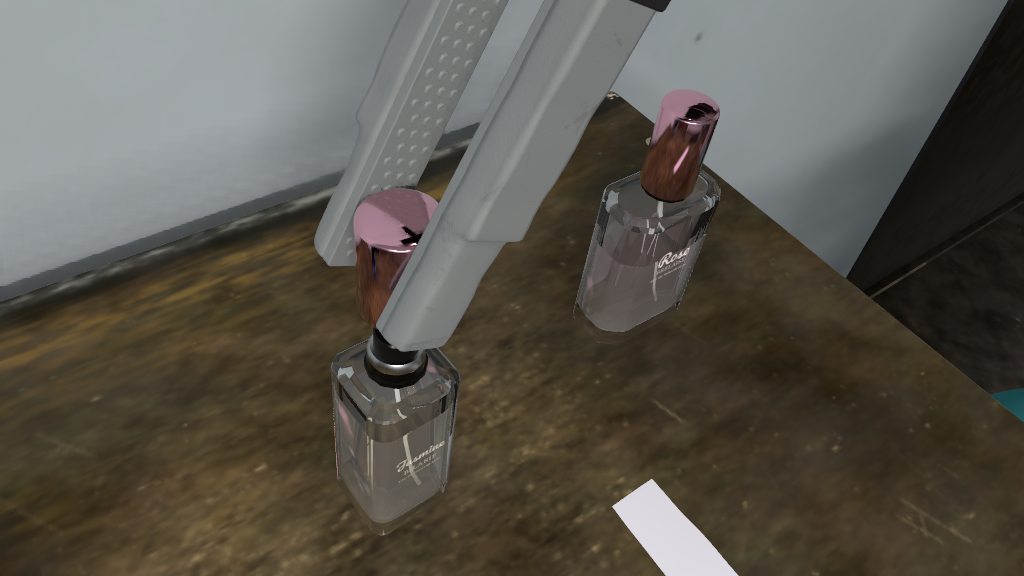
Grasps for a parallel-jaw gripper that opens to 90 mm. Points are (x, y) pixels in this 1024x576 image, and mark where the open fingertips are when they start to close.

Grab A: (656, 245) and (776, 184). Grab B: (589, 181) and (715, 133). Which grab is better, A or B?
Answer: B

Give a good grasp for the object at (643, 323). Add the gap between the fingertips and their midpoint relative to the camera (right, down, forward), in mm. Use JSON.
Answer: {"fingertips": [[617, 128], [729, 216]], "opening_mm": 60, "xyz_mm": [60, -44, 323]}

